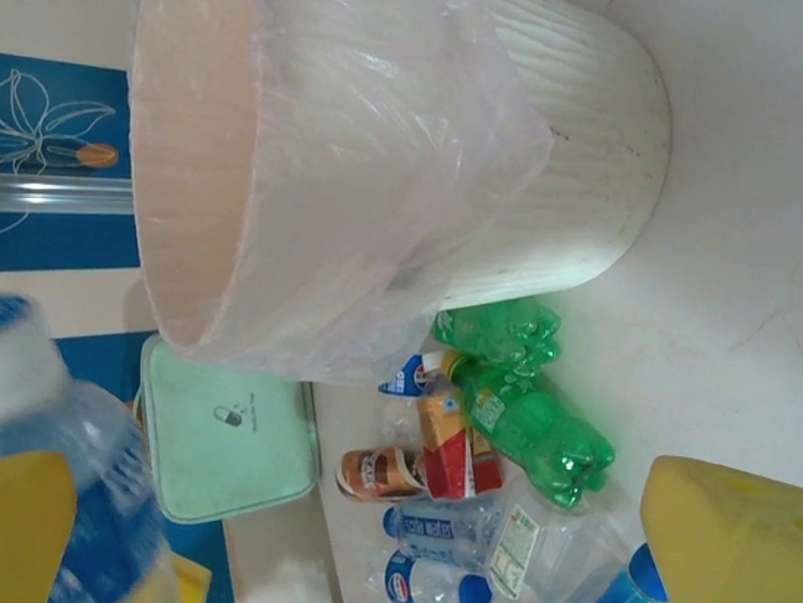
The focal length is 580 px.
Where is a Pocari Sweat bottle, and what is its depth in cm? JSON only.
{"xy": [3, 393], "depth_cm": 14.6}
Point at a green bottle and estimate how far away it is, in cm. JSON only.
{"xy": [563, 455], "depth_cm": 40.4}
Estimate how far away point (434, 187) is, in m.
0.239
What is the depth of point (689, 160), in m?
0.370
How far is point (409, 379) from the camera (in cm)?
56.2
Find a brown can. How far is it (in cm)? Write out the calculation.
Location: (387, 473)
Opposite edges: (377, 449), (382, 500)
Apparent span = √((382 - 377)² + (500 - 449)²) = 51 px
Physical span ≈ 5.3 cm
Depth = focal length × physical span / apparent span = 580 × 5.3 / 51 = 60.3 cm
